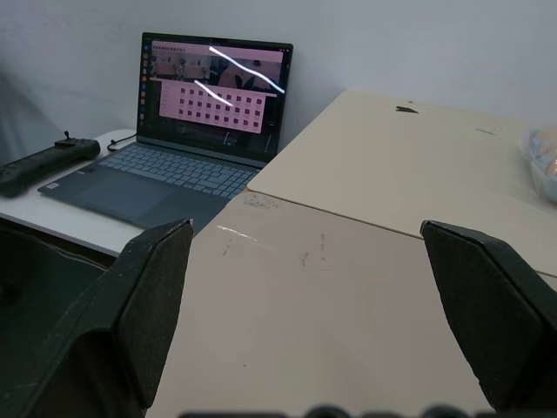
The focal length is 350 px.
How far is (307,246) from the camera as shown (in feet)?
0.86

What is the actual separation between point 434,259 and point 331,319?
0.394 feet

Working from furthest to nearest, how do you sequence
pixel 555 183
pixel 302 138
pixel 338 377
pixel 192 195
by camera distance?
1. pixel 192 195
2. pixel 302 138
3. pixel 555 183
4. pixel 338 377

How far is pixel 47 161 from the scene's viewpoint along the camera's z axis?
0.59m

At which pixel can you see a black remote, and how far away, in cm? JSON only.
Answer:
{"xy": [43, 161], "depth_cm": 58.2}

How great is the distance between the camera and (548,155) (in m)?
0.34

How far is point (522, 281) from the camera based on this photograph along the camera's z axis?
6.6 centimetres

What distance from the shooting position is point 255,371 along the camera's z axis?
0.17 meters

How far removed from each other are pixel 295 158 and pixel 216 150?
1.097 feet

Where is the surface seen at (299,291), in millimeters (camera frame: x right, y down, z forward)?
(14, 51, 220)

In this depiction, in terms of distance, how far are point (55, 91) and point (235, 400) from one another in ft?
3.22

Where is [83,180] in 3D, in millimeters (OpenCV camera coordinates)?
(-332, -52, 580)

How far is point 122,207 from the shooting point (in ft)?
1.69

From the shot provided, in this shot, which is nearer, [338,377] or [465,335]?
[465,335]

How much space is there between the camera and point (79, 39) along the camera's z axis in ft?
2.55

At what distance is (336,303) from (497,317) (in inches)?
5.88

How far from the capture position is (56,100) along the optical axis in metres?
0.88

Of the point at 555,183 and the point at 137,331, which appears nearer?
the point at 137,331
